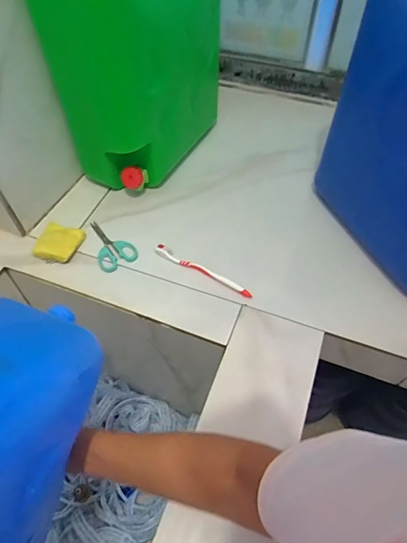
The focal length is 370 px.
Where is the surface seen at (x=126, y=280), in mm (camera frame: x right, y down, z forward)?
(-128, 16, 623)

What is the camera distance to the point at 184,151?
722 millimetres

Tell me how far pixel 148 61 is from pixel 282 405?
0.52m

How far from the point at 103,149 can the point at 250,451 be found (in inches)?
20.89

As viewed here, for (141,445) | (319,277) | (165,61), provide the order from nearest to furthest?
1. (141,445)
2. (165,61)
3. (319,277)

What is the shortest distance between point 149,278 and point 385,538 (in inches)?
19.36

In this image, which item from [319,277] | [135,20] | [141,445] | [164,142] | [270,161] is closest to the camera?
[141,445]

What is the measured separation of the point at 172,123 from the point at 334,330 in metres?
0.50

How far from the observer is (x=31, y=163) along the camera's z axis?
637 mm

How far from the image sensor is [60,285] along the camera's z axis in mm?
610

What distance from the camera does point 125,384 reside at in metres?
0.85

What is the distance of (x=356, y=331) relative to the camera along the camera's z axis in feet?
2.33

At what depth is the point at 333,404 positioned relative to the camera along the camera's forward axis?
112.6 cm

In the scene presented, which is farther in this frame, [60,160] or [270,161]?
[270,161]

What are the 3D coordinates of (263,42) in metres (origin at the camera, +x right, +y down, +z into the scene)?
(0.136, -0.522, 0.851)

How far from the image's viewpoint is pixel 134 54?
527 mm

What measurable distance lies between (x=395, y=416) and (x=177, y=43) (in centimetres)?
107.4

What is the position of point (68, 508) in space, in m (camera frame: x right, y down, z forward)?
(-0.258, 0.454, 0.716)

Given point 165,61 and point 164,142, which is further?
point 164,142

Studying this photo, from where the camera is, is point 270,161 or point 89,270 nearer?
point 89,270

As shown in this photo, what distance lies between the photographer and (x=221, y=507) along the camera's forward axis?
0.35 metres

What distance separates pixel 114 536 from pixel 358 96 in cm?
85.2

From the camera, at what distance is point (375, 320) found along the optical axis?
661mm
